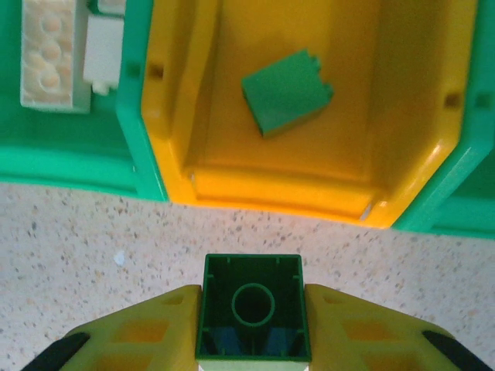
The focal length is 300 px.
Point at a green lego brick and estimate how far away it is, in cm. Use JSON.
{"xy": [286, 92], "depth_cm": 15.7}
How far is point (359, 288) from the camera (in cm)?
19.3
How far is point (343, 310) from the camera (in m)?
0.072
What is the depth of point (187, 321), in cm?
6.8
